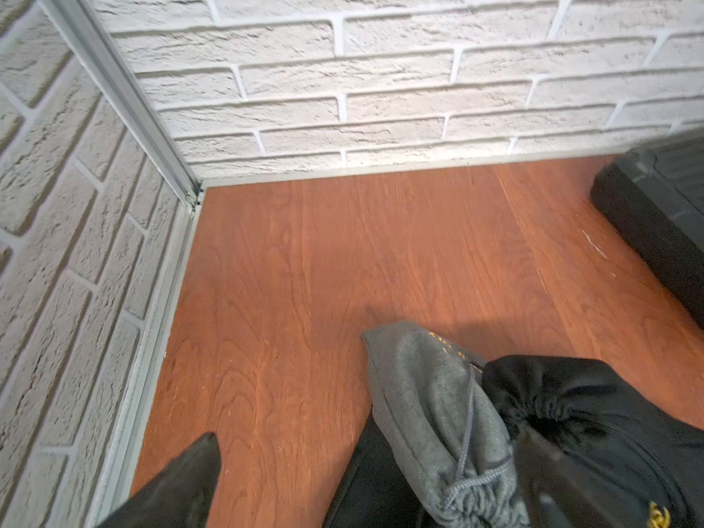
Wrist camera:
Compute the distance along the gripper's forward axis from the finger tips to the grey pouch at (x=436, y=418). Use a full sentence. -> To be level with the grey pouch at (x=436, y=418), the gripper must still advance 0.079 metres.
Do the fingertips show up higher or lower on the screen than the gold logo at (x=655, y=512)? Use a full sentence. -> The fingertips are higher in the picture.
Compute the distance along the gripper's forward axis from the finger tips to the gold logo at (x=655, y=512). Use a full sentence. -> To be level with the gold logo at (x=655, y=512), the gripper must still advance 0.044 metres.
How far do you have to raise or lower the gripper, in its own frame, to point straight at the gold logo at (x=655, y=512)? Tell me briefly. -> It's 0.131 metres down in the gripper's frame.
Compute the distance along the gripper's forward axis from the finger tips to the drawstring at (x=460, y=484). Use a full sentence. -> To be level with the drawstring at (x=460, y=484), the gripper must still advance 0.036 metres.
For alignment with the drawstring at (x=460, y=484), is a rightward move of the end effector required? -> Yes.
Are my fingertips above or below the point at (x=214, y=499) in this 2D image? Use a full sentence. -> The fingertips appear above the point at (x=214, y=499) in the 2D image.
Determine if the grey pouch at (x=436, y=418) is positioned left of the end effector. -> No.
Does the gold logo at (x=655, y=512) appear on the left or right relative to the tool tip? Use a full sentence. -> To center on the gold logo at (x=655, y=512), the arm must translate right.
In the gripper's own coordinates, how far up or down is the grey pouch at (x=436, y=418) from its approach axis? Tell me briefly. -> Move 0.091 metres down.
